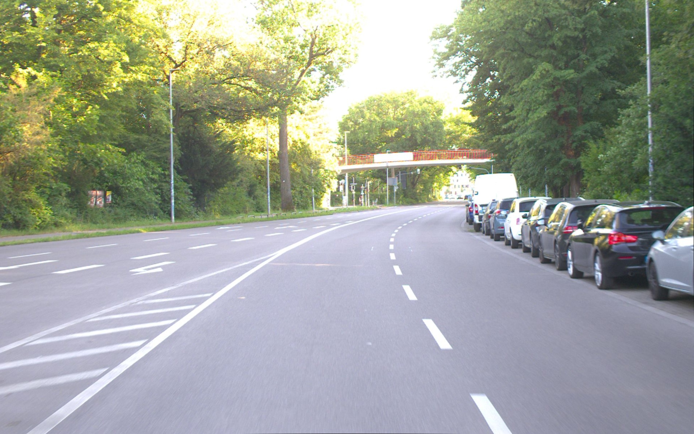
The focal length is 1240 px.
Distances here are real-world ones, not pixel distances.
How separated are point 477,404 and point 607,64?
165 ft

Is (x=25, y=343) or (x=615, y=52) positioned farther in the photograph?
(x=615, y=52)

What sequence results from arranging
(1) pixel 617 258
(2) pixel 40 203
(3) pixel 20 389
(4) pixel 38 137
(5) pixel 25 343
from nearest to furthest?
(3) pixel 20 389
(5) pixel 25 343
(1) pixel 617 258
(4) pixel 38 137
(2) pixel 40 203

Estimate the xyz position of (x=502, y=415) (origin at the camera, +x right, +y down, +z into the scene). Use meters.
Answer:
(1.15, 1.47, 9.06)

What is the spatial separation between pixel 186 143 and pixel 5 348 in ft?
194

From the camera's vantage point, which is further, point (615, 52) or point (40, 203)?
point (615, 52)

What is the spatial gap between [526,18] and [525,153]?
8487 mm

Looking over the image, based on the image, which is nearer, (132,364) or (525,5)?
(132,364)

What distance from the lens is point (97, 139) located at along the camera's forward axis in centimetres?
6134

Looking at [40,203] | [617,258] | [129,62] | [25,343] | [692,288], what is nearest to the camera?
[25,343]

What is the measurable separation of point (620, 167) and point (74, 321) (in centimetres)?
2964

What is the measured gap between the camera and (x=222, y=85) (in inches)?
2784

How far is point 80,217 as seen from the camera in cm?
5476

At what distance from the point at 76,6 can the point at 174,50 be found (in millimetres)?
13803

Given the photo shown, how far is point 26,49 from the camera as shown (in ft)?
203

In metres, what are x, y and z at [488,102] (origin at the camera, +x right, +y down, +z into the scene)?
(8.35, -6.35, 72.02)

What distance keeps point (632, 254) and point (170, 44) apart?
55128mm

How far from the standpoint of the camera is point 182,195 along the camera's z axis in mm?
74803

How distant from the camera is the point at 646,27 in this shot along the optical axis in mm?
63238

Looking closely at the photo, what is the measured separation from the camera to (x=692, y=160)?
33.1m

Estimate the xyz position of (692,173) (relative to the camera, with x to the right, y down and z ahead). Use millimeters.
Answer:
(9598, -1070, 34242)

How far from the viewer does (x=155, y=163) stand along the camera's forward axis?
69.8m

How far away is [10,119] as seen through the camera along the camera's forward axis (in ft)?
153
